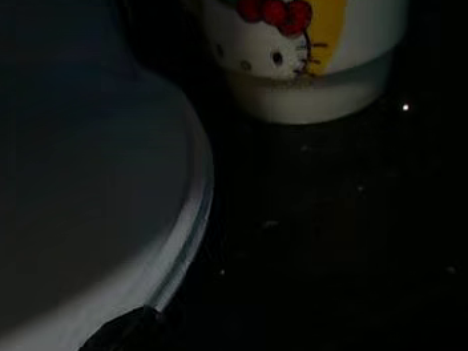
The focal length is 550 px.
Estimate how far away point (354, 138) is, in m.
0.205
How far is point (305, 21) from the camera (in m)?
0.187
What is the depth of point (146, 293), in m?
0.123
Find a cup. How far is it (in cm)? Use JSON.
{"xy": [299, 1], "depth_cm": 18.3}
